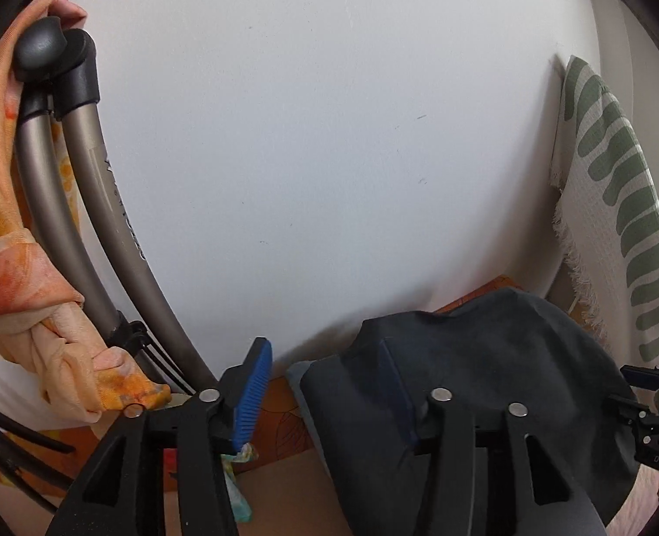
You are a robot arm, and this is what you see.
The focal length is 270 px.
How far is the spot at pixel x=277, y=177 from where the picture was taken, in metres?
0.157 metres or so.
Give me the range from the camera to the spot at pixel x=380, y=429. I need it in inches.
Around 6.1 inches.
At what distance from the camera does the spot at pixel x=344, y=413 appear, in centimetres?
Its depth is about 16.7 centimetres.
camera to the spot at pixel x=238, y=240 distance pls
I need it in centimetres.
16.7 centimetres.
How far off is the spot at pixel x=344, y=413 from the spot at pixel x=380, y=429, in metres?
Around 0.028 metres, point to point.
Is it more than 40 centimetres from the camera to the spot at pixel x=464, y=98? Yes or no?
No
